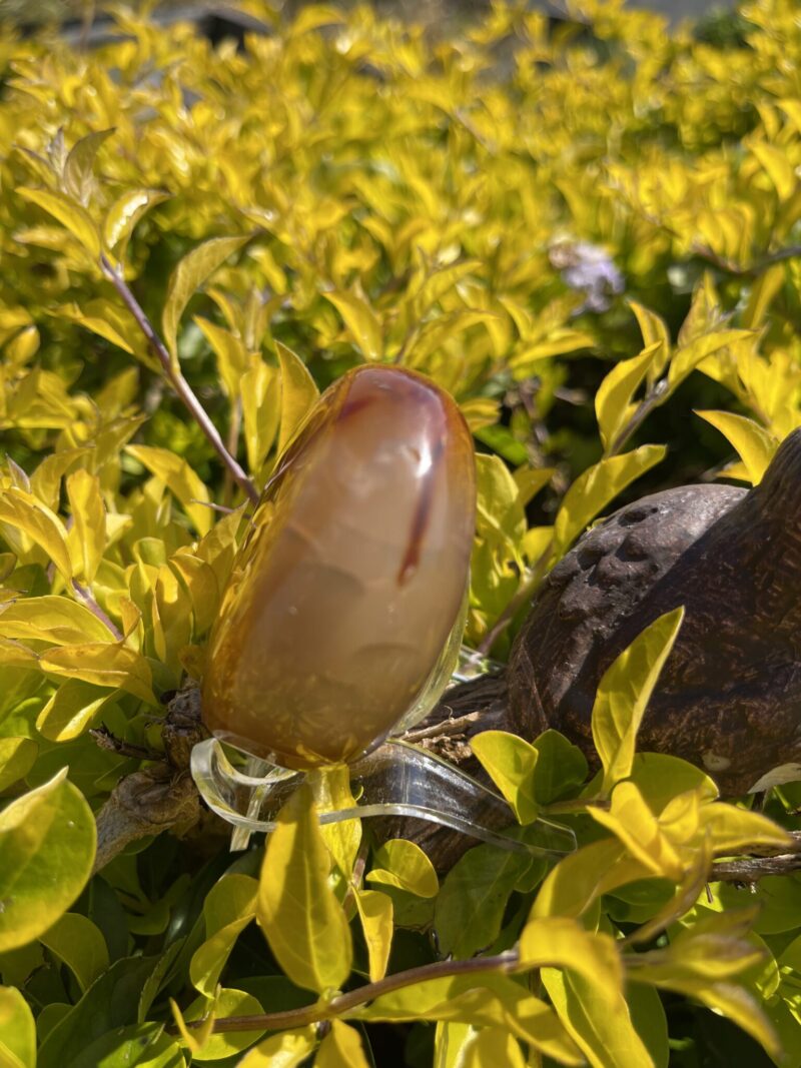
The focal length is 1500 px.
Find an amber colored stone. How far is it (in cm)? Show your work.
Position in the image: (347, 574)
Opposite edges: (273, 760), (421, 378)
Apparent span = √((421 - 273)² + (760 - 378)²) = 410 px
Actual span ≈ 5.9 cm
Depth = focal length × actual span / apparent span = 1500 × 5.9 / 410 = 21.6 cm
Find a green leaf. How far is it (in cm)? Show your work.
Position in the image: (303, 901)
Opposite edges: (292, 794), (318, 992)
Apparent span = √((318 - 292)² + (992 - 794)²) = 200 px
Actual span ≈ 2.9 cm
Depth = focal length × actual span / apparent span = 1500 × 2.9 / 200 = 21.8 cm
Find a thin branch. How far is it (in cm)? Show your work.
Position in the image: (362, 995)
Opposite edges: (170, 1031), (516, 954)
Apparent span = √((516 - 170)² + (1031 - 954)²) = 354 px
Actual span ≈ 5.2 cm
Depth = focal length × actual span / apparent span = 1500 × 5.2 / 354 = 22.0 cm
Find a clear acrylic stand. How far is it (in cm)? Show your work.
Position in the image: (377, 792)
Opposite edges: (194, 779), (573, 833)
Apparent span = √((573 - 194)² + (833 - 779)²) = 383 px
Actual span ≈ 6.6 cm
Depth = focal length × actual span / apparent span = 1500 × 6.6 / 383 = 25.8 cm
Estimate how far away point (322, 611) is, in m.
0.213
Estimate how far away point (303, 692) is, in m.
0.220
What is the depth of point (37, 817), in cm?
21.2
